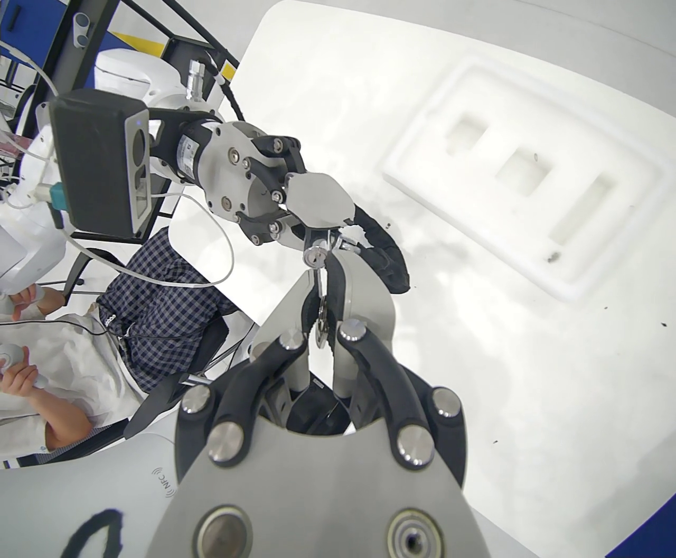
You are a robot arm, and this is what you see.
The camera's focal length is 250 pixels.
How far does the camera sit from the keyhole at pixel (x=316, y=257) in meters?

0.174

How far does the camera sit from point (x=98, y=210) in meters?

0.124

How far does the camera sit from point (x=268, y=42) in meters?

0.509

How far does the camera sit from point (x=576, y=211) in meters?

0.295

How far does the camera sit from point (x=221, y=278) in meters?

0.540

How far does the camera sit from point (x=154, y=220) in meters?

0.969

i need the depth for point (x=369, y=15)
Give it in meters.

0.424

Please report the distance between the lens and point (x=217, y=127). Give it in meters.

0.180

